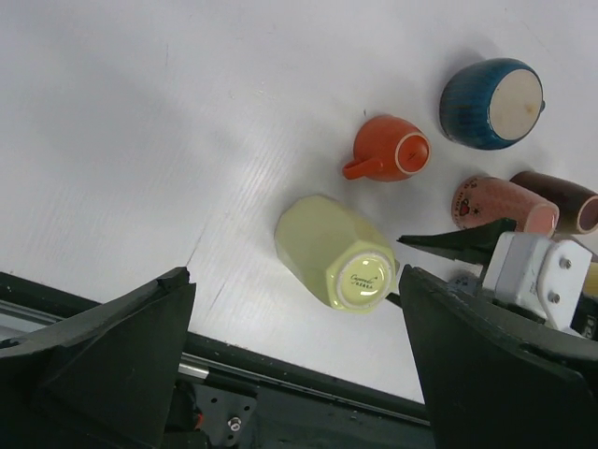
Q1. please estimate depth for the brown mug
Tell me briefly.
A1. Roughly 38.4 centimetres.

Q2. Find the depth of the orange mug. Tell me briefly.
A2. The orange mug sits about 31.9 centimetres away.

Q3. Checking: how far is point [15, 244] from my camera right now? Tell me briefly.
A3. Estimated at 29.2 centimetres.

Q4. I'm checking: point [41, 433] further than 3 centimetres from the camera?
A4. Yep.

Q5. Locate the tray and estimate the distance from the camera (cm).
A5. I can't find the tray in this picture.

